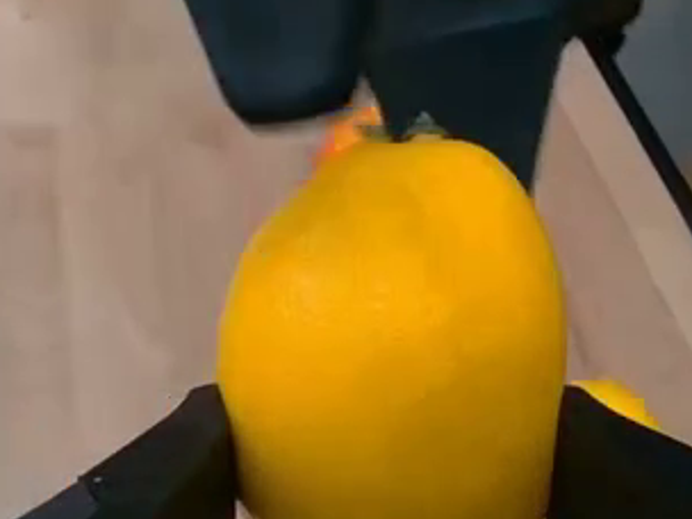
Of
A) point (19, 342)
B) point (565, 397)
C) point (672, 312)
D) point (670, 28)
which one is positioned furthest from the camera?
point (670, 28)

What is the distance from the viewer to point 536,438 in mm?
92

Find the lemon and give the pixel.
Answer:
[390, 372]

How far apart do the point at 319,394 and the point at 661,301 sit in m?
0.395

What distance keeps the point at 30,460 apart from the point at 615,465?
28.1 cm

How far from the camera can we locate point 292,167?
429 millimetres

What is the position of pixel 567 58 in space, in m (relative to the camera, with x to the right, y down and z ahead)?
(0.160, -0.145, 0.548)

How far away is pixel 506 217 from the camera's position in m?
0.092

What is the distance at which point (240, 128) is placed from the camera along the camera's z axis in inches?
17.22

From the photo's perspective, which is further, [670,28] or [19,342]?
[670,28]

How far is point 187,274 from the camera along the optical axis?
372mm

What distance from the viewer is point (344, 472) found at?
0.086 meters

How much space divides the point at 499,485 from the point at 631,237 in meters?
0.402

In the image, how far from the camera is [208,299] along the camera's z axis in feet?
1.205

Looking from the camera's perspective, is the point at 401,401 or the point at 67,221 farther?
the point at 67,221

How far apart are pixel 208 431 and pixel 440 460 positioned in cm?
2.8

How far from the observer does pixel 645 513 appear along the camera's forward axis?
3.02 inches

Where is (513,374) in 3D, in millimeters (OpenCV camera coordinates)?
(20, 14, 88)
